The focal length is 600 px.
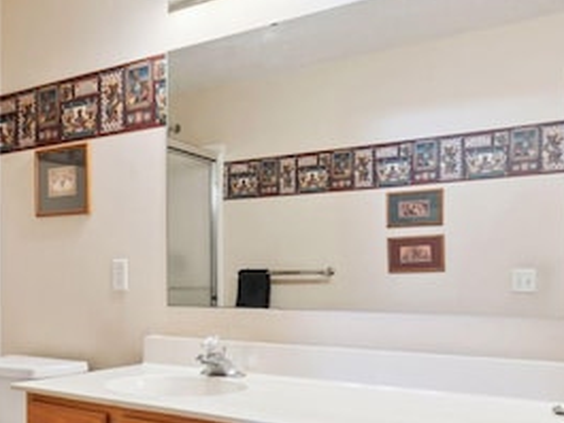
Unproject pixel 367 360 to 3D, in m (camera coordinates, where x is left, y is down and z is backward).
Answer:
(-0.24, 0.43, -1.67)

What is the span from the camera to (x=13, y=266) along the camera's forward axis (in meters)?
2.59

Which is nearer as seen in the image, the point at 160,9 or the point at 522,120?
the point at 522,120

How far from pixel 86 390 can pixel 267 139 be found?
0.96 meters

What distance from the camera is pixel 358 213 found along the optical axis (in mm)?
1796

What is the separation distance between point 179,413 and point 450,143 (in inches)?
39.3

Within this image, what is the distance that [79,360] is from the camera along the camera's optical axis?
232 cm

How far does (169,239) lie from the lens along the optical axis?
2.15 metres

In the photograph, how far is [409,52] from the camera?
1.79 m

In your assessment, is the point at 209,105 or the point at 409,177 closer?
the point at 409,177

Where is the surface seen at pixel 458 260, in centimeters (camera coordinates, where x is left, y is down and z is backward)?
(-47, 14, -163)

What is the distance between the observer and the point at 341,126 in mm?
1860

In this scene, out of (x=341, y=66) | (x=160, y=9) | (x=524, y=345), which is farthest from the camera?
(x=160, y=9)

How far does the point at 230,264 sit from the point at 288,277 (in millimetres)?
228

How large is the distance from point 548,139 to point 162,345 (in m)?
1.34

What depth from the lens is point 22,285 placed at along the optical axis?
2552mm

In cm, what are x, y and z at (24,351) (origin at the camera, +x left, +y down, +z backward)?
(110, 60, -249)

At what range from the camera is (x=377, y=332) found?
173 cm

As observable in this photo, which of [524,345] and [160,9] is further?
[160,9]

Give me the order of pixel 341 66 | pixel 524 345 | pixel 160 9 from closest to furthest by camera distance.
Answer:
pixel 524 345 < pixel 341 66 < pixel 160 9

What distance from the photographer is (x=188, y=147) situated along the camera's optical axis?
2146 mm

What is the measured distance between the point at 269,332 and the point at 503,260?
2.46 ft

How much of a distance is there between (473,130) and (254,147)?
0.70 metres
